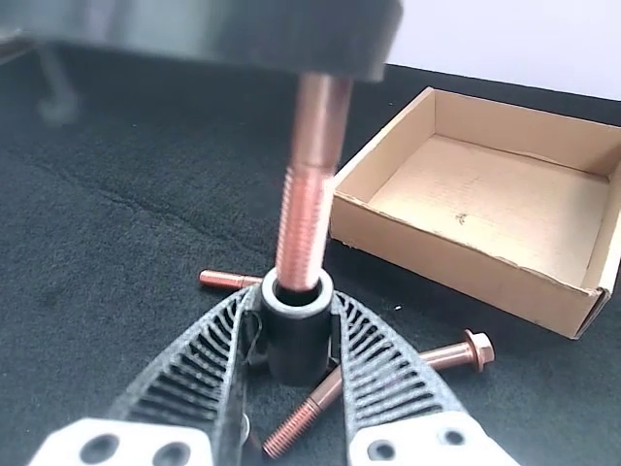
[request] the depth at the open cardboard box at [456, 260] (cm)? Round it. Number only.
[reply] 24
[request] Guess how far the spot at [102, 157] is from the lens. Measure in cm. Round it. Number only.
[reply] 40
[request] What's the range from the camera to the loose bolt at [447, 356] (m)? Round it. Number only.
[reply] 0.22
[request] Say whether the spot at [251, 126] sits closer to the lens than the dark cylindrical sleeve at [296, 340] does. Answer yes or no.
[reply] no
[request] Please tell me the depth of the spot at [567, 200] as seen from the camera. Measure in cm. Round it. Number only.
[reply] 31
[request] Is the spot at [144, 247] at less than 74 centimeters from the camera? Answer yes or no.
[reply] yes
